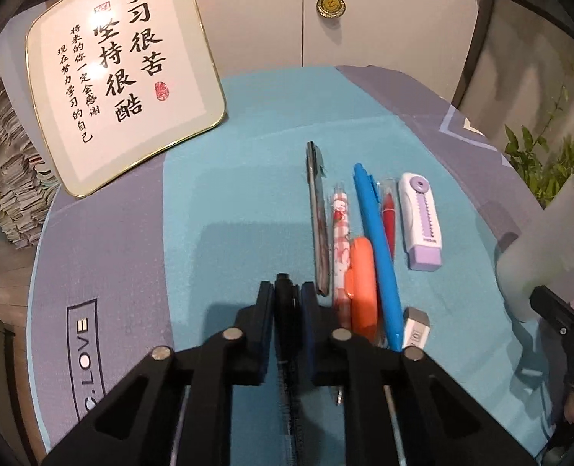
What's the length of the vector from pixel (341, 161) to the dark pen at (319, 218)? 6.6 cm
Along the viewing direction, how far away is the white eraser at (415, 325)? 10.5 cm
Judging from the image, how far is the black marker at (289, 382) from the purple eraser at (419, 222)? 12.3 cm
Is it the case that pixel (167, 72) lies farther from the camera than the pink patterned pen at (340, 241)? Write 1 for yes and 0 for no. 1
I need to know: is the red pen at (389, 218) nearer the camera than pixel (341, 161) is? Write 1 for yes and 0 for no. 1
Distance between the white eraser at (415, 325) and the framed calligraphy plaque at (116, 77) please 30.0 cm
